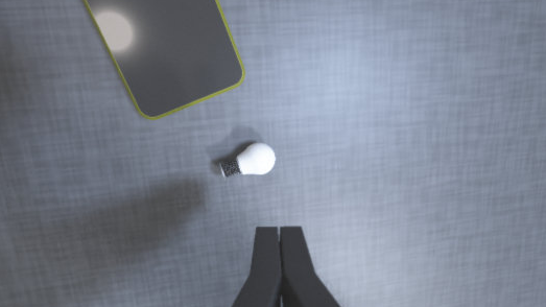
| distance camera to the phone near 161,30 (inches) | 7 |
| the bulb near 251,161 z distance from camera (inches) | 8 |
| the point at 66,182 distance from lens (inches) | 7 |
